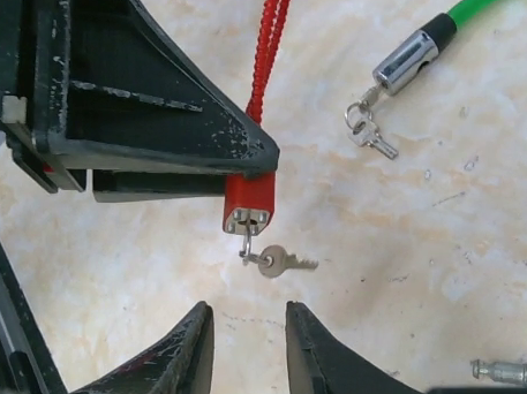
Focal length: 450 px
From the wrist camera view, how far is the thin key at x=364, y=133 from the fingertips, in inches? Just the number.
8

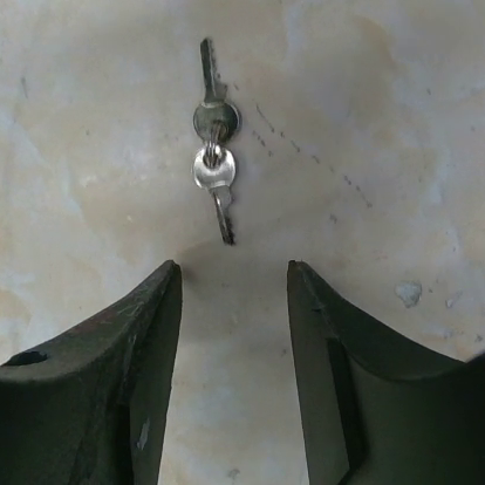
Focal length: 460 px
From the wrist camera view, how far is the small key at x=216, y=179 from the fingertips, in inches? Just the number.
1

